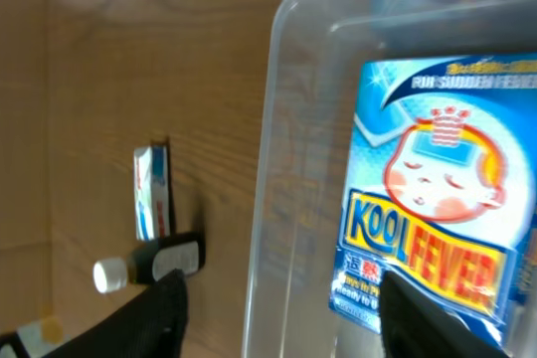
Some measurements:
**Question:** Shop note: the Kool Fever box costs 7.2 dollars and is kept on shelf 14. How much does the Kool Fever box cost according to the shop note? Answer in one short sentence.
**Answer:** The Kool Fever box costs 7.2 dollars.

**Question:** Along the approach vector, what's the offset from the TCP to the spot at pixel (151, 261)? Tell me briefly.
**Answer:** 19.5 cm forward.

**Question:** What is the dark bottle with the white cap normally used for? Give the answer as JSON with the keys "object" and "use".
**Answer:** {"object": "bottle", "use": "holding liquid"}

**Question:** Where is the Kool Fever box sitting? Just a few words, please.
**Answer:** In the clear plastic bin

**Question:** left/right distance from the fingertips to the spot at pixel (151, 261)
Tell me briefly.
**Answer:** Something like 13.7 cm to the left.

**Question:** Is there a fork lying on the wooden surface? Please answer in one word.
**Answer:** No

